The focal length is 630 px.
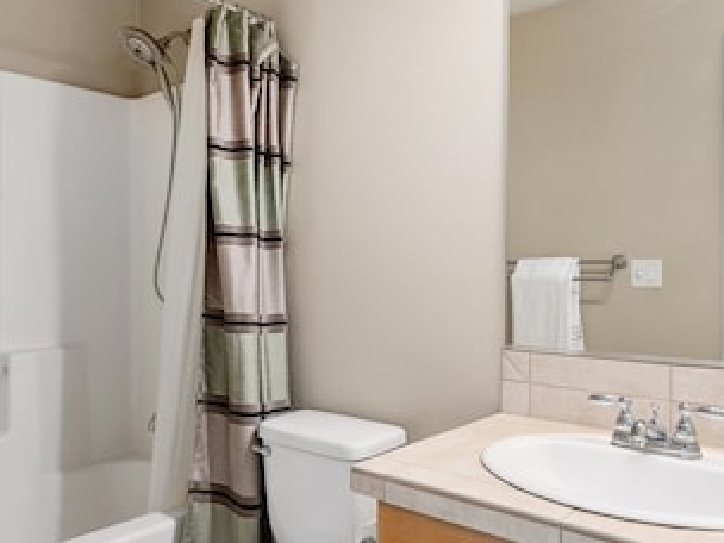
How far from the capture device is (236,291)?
6.27ft

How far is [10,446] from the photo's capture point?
7.34 feet

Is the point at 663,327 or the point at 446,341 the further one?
the point at 446,341

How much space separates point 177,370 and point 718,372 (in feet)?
4.84

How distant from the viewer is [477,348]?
1648mm

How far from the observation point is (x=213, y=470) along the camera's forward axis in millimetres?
1955

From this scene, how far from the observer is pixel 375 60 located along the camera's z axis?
1.86m

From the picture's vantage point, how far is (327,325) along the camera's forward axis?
6.53 feet

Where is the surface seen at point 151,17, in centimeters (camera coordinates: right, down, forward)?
(-94, -112, 280)

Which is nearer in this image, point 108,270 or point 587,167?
point 587,167

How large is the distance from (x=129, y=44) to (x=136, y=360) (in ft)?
4.19

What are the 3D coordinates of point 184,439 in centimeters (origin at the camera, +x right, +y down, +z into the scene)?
(-57, 54, 198)

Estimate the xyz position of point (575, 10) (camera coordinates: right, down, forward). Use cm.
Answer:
(50, -62, 154)

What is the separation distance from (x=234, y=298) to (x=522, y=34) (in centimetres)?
108

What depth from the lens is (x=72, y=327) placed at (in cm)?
247

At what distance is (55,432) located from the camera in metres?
2.37

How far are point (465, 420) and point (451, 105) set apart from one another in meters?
0.84

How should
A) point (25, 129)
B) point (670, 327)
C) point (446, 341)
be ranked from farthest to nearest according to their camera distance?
point (25, 129) → point (446, 341) → point (670, 327)

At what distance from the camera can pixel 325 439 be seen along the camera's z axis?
167 centimetres

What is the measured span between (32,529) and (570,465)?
6.58 ft

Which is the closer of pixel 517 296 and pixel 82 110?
pixel 517 296

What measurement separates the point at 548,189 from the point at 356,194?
59 cm

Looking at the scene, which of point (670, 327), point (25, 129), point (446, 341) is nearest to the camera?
point (670, 327)
